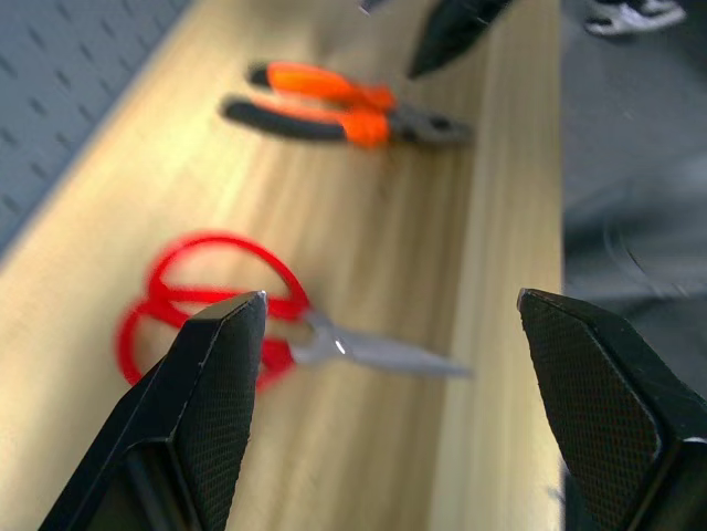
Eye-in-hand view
Measure how far the point at (x=507, y=453) and the point at (x=67, y=333) are from each other. Answer in cm.
=> Approximately 21.5 centimetres.
Give the depth of the point at (x=449, y=160) relative to the camera. Answer in cm.
=> Approximately 26.6 centimetres.
Check which of the point at (x=519, y=177) and the point at (x=507, y=453) is farther from the camera.
=> The point at (x=519, y=177).
Check whether the distance from the camera to the point at (x=67, y=333) is below 10 centimetres. (Y/N)
=> N.
Estimate depth: the point at (x=354, y=347). Answer in cm.
=> Approximately 20.9 centimetres.
What's the distance to the point at (x=389, y=445) from the camera position? Answer in cm.
=> Approximately 19.0 centimetres.
Does the point at (x=70, y=355) sit beyond the 10 centimetres mark from the camera? (Y/N)
=> Y.
